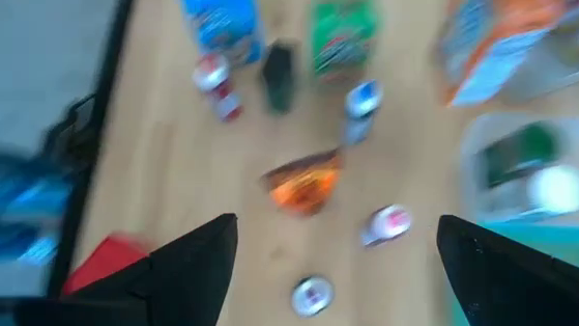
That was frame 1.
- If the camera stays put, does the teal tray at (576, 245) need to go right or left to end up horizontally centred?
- Left
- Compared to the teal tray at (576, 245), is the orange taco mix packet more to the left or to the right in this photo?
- Left
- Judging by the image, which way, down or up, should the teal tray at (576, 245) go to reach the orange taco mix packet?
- Up
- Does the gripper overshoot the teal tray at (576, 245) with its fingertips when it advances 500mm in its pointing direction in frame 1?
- Yes
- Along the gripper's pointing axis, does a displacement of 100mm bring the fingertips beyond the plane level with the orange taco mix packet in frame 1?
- No
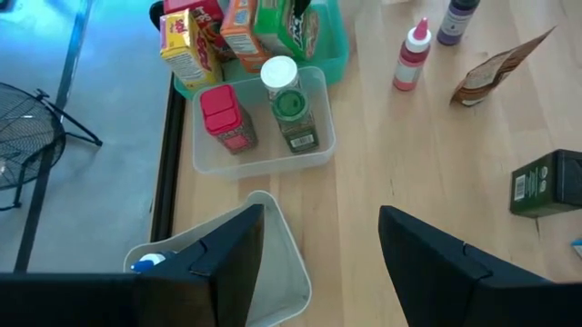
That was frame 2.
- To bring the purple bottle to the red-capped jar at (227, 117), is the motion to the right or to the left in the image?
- Left
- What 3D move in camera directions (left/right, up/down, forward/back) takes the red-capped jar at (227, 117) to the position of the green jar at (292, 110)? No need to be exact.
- Right 82mm, up 2mm and back 39mm
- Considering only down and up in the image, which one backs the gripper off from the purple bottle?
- Down
